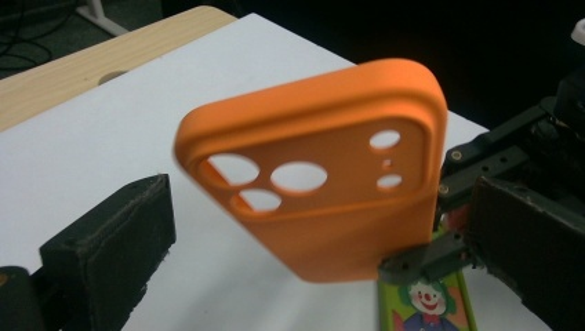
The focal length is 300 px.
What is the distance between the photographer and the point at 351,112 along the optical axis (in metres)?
0.083

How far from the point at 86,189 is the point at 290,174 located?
17.9cm

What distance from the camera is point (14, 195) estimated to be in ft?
0.772

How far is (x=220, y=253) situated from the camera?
23.9 centimetres

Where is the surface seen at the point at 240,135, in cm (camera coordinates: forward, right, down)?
(9.0, -1.5, -0.9)

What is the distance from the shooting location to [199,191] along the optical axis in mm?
270

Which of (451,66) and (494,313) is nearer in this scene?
(494,313)

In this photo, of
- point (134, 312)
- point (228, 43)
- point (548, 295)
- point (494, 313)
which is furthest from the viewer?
point (228, 43)

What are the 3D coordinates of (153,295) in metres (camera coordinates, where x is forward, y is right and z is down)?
(0.211, -0.098, 0.092)

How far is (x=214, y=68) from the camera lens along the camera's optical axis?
384 mm

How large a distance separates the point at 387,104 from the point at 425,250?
3.34 inches

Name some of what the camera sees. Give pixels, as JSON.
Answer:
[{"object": "case", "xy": [324, 186]}]

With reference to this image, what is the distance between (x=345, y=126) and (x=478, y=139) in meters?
0.119

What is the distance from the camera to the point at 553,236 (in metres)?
0.064

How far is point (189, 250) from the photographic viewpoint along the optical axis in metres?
0.236

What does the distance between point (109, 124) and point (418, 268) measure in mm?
302

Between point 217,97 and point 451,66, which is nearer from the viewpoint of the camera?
point 217,97

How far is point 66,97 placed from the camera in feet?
1.098
